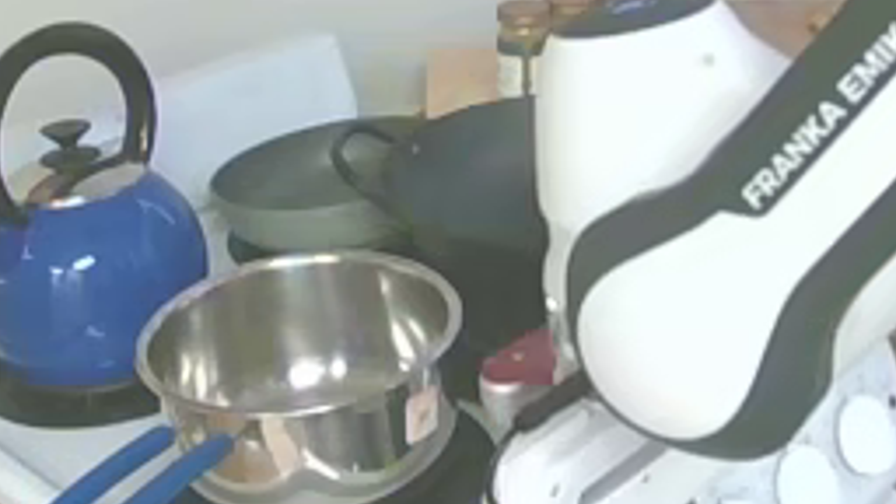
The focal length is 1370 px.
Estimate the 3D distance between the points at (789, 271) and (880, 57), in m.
0.074
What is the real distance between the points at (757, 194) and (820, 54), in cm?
4.8
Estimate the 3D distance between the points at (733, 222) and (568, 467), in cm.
19.0
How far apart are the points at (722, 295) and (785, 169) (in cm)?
4.8
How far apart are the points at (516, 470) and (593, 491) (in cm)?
4.5
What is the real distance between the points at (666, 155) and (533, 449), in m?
0.141
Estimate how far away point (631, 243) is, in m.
0.465
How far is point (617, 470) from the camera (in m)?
0.620
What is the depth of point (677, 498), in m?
0.654
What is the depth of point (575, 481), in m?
0.596
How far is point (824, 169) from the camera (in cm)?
41.6
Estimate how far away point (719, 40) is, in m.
0.545
